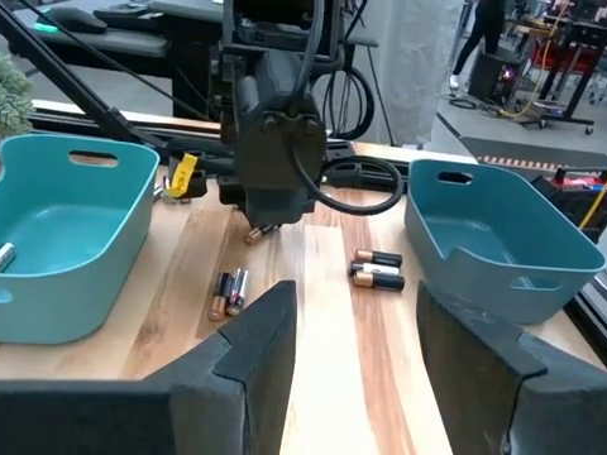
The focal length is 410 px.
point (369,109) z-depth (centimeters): 131
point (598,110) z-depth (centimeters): 489
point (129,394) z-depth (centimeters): 4
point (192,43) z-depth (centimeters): 84
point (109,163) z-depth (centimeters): 43
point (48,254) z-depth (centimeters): 38
